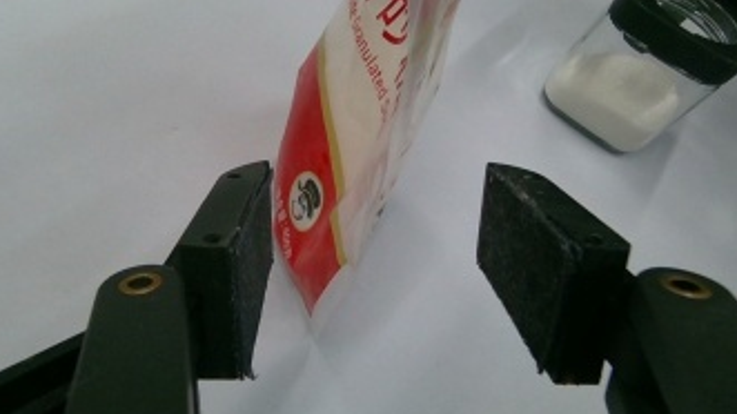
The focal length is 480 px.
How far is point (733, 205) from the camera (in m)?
0.311
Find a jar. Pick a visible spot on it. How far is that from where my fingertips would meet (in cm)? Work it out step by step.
Where the fingertips would meet: pixel (373, 221), depth ≈ 11.2 cm
Jar: pixel (669, 45), depth ≈ 24.9 cm
Forward = object depth - fingertip depth = 24.9 - 11.2 = 13.7 cm
Right of the fingertips ≈ 16.7 cm
Down from the fingertips ≈ -8.3 cm
Total distance = √(forward² + right² + down²) = √(13.7² + 16.7² + (-8.3)²) = 23.1 cm
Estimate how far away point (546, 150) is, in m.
0.293
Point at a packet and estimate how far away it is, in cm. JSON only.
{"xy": [370, 70], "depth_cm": 12.0}
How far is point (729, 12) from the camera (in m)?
0.276
